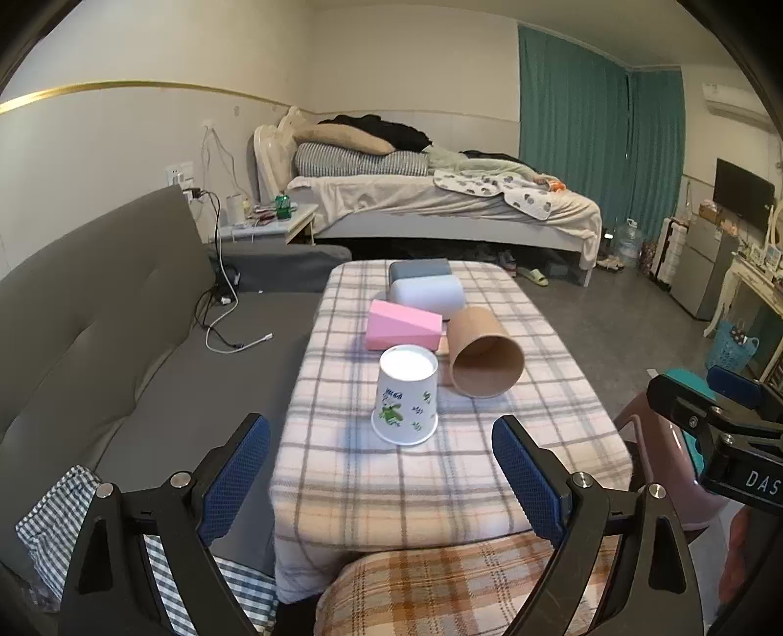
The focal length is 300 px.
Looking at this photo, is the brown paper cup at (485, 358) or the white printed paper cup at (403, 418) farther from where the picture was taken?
brown paper cup
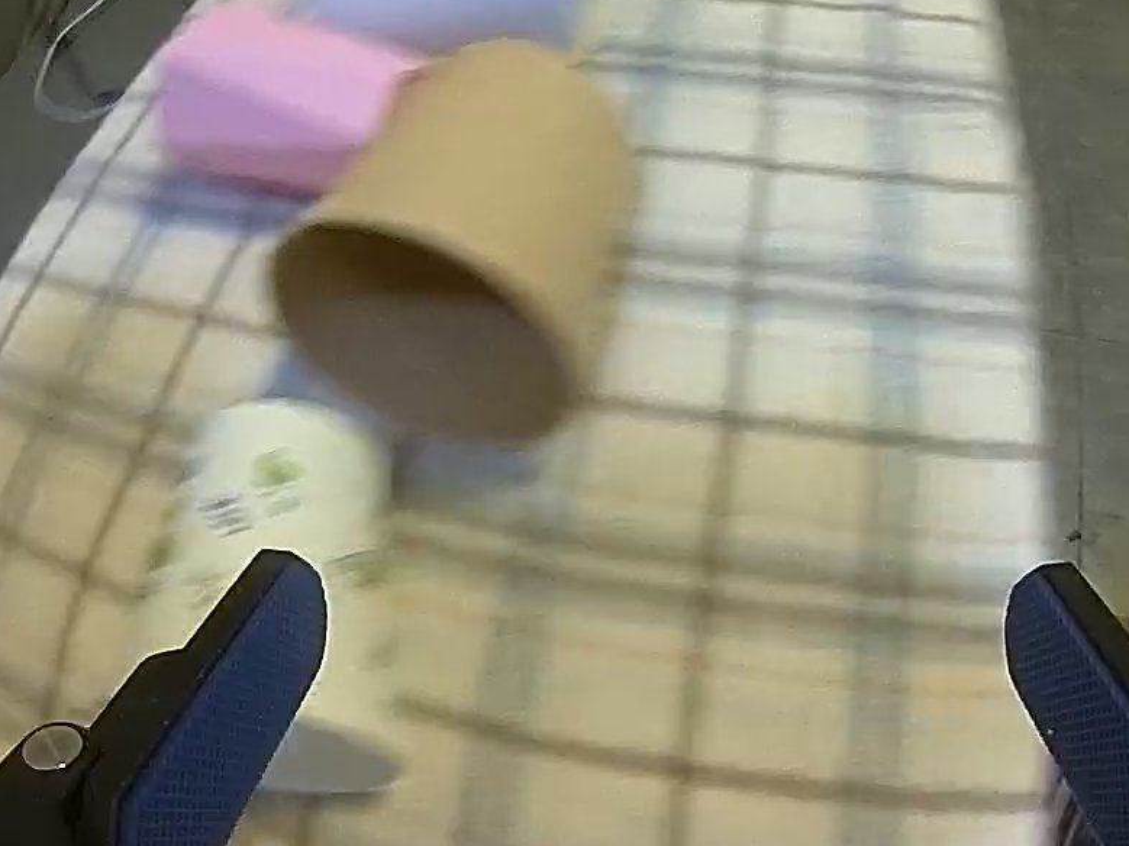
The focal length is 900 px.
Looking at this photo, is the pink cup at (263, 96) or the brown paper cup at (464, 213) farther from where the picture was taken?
pink cup
